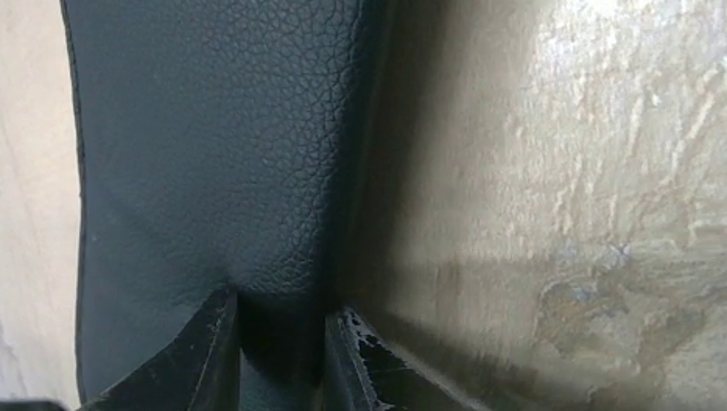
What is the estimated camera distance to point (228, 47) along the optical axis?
127 mm

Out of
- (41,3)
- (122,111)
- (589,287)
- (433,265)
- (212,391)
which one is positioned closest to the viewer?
(212,391)

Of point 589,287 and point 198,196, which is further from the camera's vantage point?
point 198,196

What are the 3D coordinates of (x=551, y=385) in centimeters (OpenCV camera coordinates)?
(3.3, 3.1, 12.2)

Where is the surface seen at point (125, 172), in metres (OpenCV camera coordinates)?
(-0.060, -0.008, 0.165)

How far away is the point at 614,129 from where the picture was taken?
3.99 inches

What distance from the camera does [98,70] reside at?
0.520 feet

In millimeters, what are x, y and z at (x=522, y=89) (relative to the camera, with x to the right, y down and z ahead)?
(25, -18, 110)

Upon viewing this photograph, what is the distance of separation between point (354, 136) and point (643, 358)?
0.194ft

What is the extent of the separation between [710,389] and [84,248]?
0.165 metres

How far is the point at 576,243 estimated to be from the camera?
0.111 metres

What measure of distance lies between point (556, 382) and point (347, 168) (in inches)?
2.06

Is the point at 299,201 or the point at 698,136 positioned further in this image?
the point at 299,201

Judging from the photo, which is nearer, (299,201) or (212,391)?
(212,391)

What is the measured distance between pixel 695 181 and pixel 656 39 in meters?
0.020

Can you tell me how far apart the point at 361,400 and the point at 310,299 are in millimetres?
47

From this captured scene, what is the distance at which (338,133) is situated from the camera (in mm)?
122

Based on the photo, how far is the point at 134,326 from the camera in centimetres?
18.4

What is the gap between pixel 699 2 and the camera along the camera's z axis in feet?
0.292

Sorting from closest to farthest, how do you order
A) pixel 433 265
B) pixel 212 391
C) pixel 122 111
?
pixel 212 391, pixel 433 265, pixel 122 111

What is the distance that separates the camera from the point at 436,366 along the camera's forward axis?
143mm

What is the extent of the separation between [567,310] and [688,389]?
0.021 m

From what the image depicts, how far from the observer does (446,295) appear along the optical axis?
0.135m
